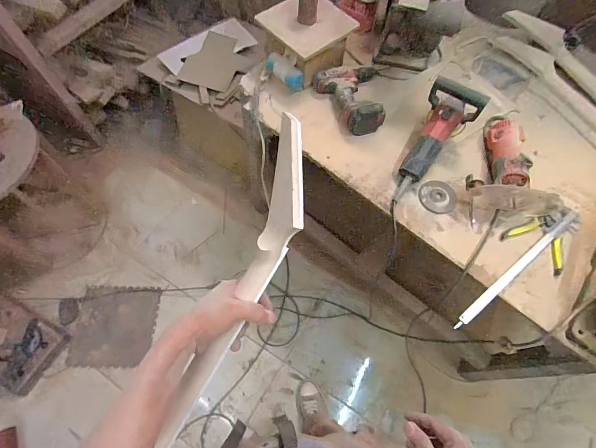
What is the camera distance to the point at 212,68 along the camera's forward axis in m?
1.397

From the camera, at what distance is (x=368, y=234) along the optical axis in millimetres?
1332

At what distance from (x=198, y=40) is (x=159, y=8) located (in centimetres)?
29.1

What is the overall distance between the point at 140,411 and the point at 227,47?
1456 mm

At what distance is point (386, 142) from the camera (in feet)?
2.884

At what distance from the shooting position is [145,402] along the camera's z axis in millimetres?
358

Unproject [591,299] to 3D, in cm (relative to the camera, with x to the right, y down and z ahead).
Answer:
(58.6, 15.0, 67.9)

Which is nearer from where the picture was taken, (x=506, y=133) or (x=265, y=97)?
(x=506, y=133)

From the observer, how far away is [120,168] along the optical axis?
161.0cm

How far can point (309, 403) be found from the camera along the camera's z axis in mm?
1181

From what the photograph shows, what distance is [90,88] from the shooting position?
1435 millimetres

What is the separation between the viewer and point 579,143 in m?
0.869

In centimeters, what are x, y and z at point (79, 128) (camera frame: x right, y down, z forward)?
(-95.7, -42.0, 149.2)

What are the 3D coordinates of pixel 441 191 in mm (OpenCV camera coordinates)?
(339, -77, 808)

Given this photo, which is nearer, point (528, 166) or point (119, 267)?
point (528, 166)

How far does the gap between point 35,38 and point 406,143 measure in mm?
1349

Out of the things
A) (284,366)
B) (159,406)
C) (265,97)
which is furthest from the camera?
(284,366)

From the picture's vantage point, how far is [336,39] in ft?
2.812

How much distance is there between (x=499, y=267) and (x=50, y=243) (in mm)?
1584

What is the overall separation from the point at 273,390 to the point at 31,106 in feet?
4.681

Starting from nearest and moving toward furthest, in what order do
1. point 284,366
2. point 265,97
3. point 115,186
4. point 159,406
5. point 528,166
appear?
point 159,406 < point 528,166 < point 265,97 < point 284,366 < point 115,186

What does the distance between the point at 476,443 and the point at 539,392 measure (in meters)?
0.325
